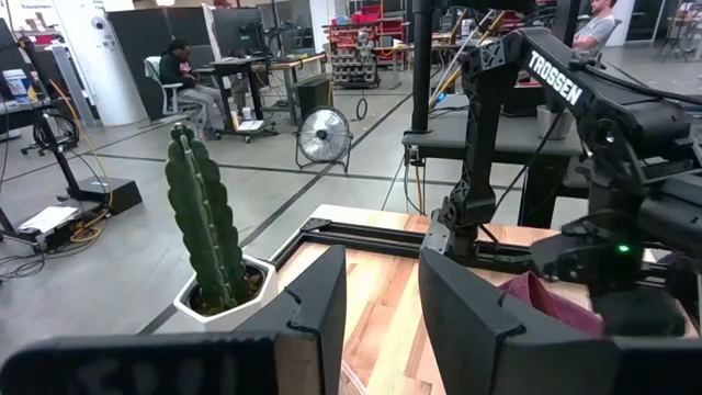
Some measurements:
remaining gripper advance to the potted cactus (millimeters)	318
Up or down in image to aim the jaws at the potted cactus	down
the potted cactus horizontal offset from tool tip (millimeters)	181 to the left
